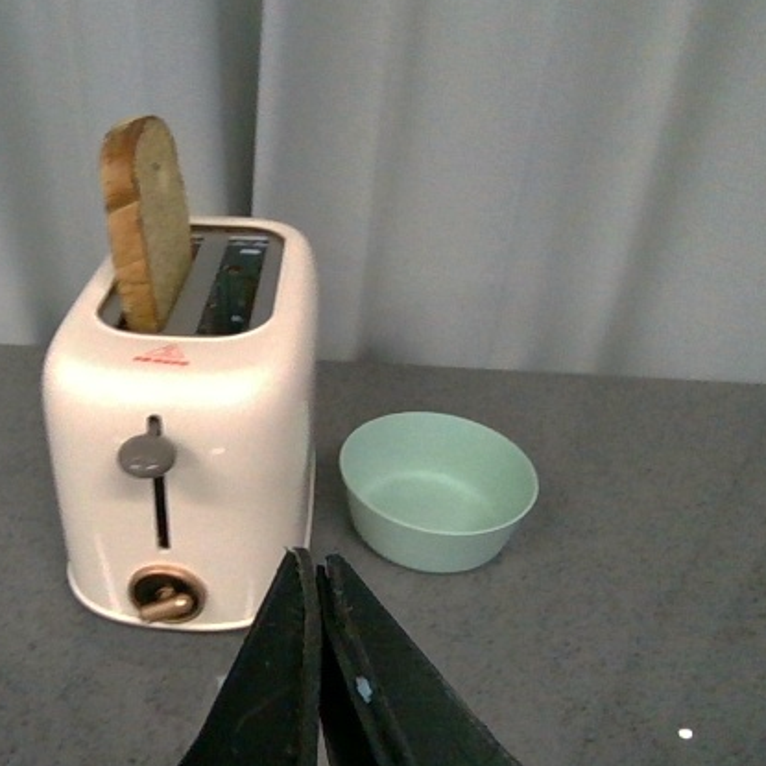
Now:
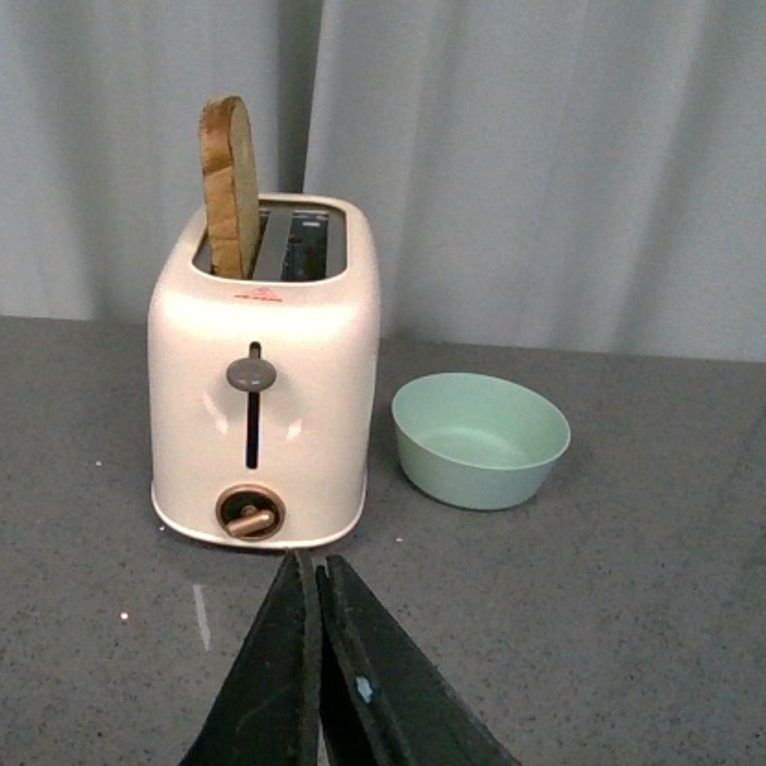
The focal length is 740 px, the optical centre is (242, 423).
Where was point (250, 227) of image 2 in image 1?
[172, 263]
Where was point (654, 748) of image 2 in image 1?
out of view
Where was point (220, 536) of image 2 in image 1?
[136, 618]
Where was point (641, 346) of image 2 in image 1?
[626, 366]
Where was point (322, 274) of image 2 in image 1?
[246, 321]
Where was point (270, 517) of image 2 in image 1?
[187, 602]
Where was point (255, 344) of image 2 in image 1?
[154, 417]
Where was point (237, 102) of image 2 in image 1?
[149, 123]
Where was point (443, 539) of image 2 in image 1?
[394, 610]
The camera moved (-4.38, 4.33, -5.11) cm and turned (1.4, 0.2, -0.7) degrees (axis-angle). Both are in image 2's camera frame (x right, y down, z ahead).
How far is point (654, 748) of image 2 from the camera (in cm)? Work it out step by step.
Match in image 1: out of view, so can't triangulate
Depth ~ 34.1 cm
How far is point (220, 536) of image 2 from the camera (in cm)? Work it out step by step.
Match in image 1: (136, 618)
Lens distortion: small
With the camera's turn undone = (136, 618) rotated by (-1.4, -0.2, 0.7) degrees = (130, 636)
Shift in y = 636 - 536 = 100 px
Pixels from centre = 636 - 423 = 213 px
Depth = (focal length * move down - pixels from centre * move ahead) / shift = (740 * 4.33 - 213 * (-5.11)) / 100 = (3204.2 - (-1088.43)) / 100 = 4292.63 / 100 = 42.9 cm
